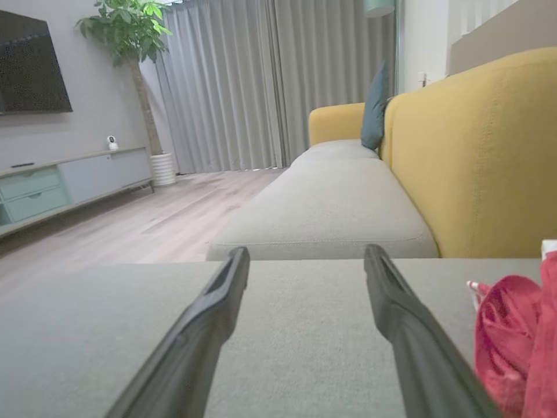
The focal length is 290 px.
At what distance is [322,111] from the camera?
2885 mm

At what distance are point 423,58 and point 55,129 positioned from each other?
3.025 meters

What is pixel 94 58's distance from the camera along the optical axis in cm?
303.4

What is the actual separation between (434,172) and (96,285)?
0.743 meters

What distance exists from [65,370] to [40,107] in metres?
2.855

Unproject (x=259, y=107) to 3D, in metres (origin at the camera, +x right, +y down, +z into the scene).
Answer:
(-0.242, -1.302, 3.843)

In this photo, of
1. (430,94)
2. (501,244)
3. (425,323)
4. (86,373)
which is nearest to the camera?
(425,323)

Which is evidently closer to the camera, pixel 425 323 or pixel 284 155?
pixel 425 323

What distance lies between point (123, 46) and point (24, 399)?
12.001 feet

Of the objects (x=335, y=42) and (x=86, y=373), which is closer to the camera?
(x=86, y=373)

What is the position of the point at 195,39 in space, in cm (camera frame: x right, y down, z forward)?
(-102.6, -210.6, 378.9)

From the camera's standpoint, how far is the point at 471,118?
1.624ft

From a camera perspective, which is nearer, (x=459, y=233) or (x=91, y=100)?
(x=459, y=233)

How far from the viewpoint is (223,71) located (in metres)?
3.817

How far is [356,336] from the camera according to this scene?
0.277m

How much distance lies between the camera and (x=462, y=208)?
1.743 feet

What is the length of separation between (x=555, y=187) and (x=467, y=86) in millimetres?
246

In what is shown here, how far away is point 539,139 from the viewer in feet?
1.402

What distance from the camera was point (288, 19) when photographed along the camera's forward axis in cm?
348.8

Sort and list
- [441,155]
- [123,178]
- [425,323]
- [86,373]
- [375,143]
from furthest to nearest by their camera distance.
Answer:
[123,178] → [375,143] → [441,155] → [86,373] → [425,323]

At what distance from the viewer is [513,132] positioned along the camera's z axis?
1.445 ft

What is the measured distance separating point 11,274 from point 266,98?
3.092 meters

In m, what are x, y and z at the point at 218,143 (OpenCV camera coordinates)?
(-0.817, -0.891, 4.108)
